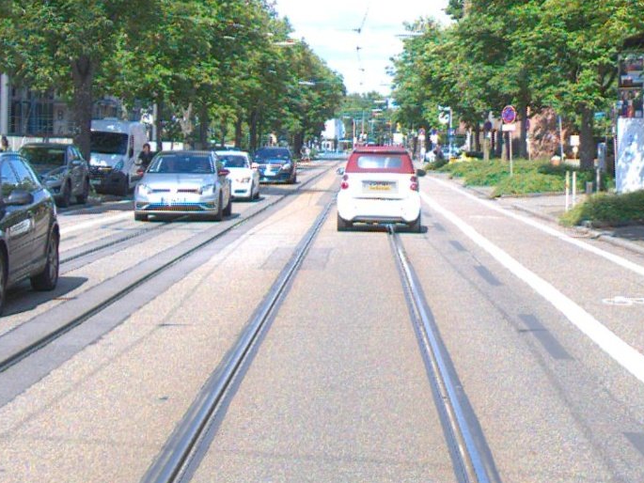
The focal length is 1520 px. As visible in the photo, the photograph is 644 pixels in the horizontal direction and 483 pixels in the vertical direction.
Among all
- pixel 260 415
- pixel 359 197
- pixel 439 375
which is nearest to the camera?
pixel 260 415

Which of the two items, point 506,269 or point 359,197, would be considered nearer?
point 506,269

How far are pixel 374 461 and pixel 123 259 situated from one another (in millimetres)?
13333

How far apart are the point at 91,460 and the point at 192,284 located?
9504mm

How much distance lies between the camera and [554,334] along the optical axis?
1284 cm

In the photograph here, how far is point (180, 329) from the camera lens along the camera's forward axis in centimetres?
1281

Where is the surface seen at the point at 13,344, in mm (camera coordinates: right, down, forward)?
(-2384, 753, 11909)

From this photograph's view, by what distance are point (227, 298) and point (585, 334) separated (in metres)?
4.00

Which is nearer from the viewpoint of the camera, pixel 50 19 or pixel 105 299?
pixel 105 299

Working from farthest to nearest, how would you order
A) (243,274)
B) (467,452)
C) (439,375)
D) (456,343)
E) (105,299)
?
(243,274)
(105,299)
(456,343)
(439,375)
(467,452)

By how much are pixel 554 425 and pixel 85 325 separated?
558 centimetres

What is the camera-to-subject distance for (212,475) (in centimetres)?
718

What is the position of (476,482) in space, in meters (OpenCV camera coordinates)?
(0.72, 1.07, 7.12)

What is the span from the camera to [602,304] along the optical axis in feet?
50.6

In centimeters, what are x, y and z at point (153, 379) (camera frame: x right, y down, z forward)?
(-110, 85, 1006)

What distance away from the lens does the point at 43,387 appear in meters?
9.75

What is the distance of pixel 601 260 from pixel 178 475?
1544 centimetres

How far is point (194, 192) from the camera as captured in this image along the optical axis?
3147 cm

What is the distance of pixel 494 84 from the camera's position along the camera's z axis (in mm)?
78462

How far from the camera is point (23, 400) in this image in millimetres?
9388

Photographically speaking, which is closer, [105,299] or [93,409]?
[93,409]

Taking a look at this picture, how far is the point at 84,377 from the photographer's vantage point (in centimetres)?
1016

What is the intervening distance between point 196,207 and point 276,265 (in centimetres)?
1185
